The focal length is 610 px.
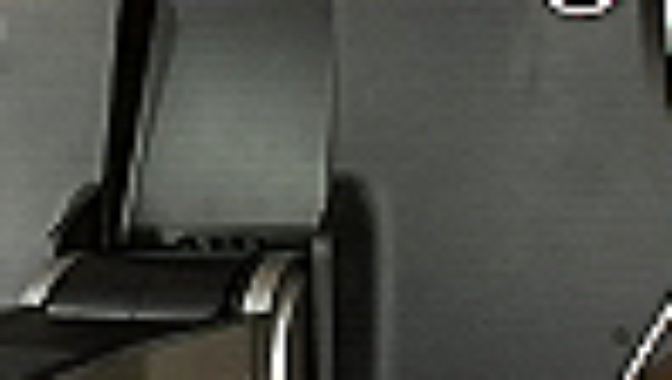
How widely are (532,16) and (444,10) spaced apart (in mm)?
59

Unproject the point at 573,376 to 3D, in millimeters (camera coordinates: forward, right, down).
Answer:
(374, 144, 113)

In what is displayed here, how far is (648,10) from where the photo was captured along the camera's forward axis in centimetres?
37.3

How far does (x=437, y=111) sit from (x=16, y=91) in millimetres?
359

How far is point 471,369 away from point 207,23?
341mm

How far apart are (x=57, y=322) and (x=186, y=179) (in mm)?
185

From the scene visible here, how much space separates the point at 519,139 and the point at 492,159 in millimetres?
22

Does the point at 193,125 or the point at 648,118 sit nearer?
the point at 648,118

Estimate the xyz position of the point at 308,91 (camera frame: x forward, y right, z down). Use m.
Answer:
(0.467, -0.021, -0.076)

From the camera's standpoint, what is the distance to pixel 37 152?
1.687 feet

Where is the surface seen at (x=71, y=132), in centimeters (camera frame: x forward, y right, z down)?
(50.7, -21.6, -4.8)

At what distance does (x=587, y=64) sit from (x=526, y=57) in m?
0.038

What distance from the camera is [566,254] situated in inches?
15.06

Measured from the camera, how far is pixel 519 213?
39.2 centimetres

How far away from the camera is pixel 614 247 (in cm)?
37.5

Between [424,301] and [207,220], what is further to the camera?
[207,220]

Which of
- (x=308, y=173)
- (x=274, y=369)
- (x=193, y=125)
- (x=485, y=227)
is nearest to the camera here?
(x=274, y=369)

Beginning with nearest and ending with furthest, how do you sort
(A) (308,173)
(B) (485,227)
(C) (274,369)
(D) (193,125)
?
(C) (274,369)
(B) (485,227)
(A) (308,173)
(D) (193,125)

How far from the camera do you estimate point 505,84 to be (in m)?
0.398

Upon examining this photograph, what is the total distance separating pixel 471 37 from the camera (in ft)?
1.331

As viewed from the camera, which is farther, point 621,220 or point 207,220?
point 207,220

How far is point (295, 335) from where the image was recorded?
353 millimetres

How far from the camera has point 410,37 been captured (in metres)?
0.418
